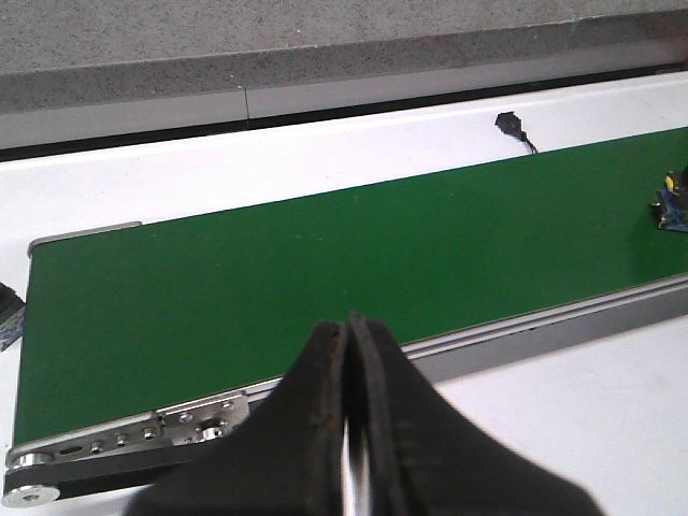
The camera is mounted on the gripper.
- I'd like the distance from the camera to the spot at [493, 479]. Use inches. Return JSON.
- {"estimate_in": 2.3}
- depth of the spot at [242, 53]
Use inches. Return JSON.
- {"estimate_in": 20.5}
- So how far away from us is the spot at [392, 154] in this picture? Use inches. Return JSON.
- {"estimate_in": 22.9}
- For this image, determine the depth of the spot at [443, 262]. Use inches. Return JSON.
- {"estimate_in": 15.6}
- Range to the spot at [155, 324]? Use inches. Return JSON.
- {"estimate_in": 13.8}
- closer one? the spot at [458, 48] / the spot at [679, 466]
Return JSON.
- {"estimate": "spot at [679, 466]"}
